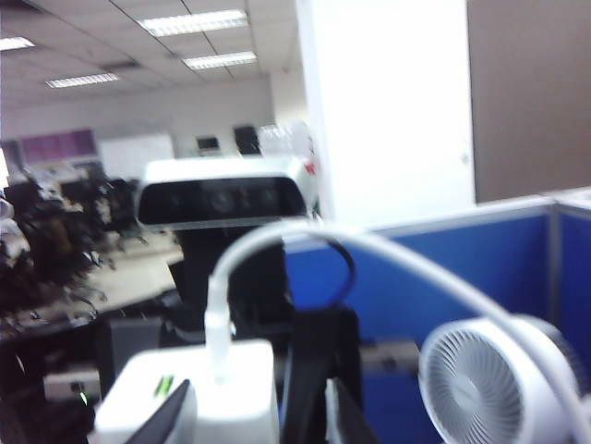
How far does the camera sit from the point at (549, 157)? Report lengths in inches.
61.2
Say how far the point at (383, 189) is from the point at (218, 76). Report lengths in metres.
3.539
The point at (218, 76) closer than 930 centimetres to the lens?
Yes.
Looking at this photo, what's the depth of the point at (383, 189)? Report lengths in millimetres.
1617
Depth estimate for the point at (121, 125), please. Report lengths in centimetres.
458.8
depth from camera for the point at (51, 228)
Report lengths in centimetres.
322.8
